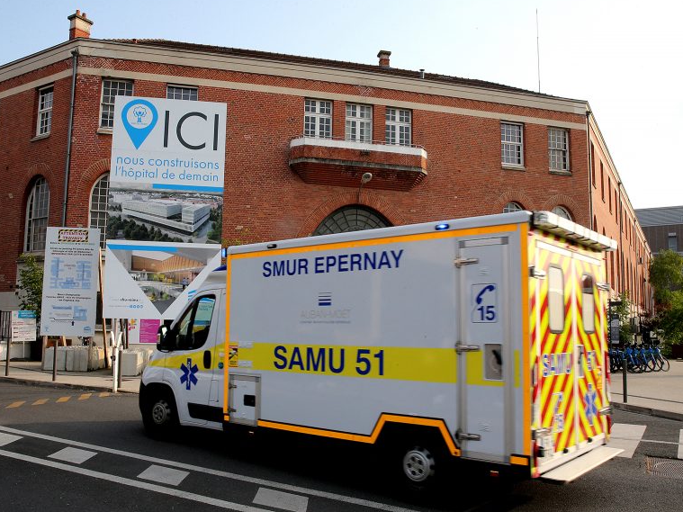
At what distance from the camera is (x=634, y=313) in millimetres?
42200

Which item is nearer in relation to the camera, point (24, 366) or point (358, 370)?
point (358, 370)

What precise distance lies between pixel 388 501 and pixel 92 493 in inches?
113

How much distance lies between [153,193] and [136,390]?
15.7 feet

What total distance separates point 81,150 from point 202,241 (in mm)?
12524

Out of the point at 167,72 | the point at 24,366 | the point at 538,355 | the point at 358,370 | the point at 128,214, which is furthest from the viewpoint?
the point at 167,72

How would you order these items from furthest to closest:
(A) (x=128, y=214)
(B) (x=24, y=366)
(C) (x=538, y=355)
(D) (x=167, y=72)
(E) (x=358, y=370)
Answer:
1. (D) (x=167, y=72)
2. (B) (x=24, y=366)
3. (A) (x=128, y=214)
4. (E) (x=358, y=370)
5. (C) (x=538, y=355)

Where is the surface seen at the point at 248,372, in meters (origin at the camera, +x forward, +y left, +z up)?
(7.16, 1.10, -1.39)

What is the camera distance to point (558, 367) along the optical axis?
5708 millimetres

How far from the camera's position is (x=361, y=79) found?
2647 centimetres

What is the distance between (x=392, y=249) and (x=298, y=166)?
19.1 m

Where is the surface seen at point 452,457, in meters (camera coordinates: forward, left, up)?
(5.50, -1.00, -1.83)

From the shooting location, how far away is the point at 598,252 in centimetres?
687

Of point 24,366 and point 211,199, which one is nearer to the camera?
point 211,199

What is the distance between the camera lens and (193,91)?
25.1 m

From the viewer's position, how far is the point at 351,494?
6.04m

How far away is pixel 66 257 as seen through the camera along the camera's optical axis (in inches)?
621

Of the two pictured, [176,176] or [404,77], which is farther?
[404,77]

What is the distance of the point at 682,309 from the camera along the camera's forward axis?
96.9ft

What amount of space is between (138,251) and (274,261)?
7834 millimetres

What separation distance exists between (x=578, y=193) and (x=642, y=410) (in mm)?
18136

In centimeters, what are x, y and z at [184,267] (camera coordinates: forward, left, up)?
(1409, 364, -27)

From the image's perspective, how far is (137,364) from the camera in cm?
1742
